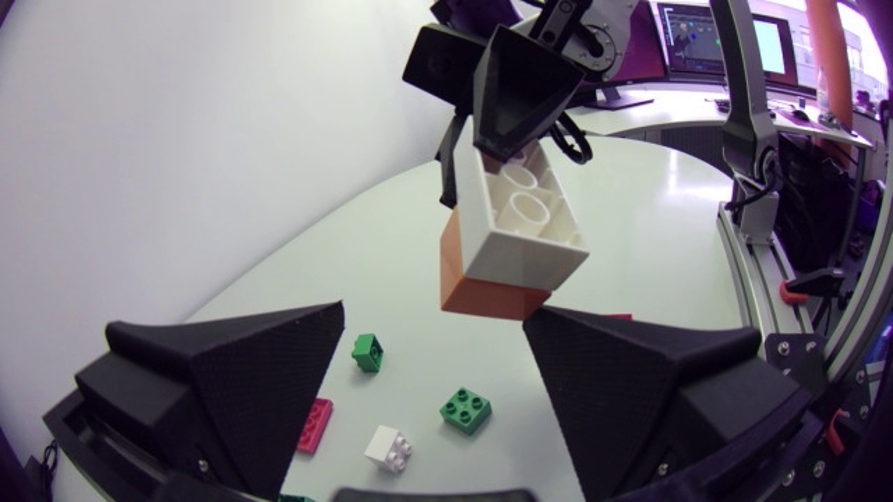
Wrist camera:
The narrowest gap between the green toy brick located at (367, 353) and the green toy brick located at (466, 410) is 10.0 centimetres.
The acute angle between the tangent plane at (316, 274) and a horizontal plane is 0°.
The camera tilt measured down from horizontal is 31°.
